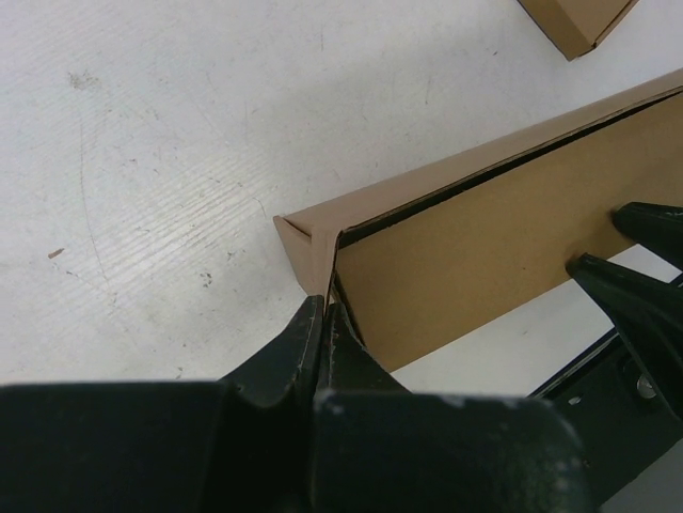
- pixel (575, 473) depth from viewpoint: 1.2 in.
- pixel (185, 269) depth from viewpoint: 13.1 in.
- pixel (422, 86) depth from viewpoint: 14.2 in.
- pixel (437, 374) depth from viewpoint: 15.2 in.
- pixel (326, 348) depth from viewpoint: 3.9 in.
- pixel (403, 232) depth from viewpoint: 7.0 in.
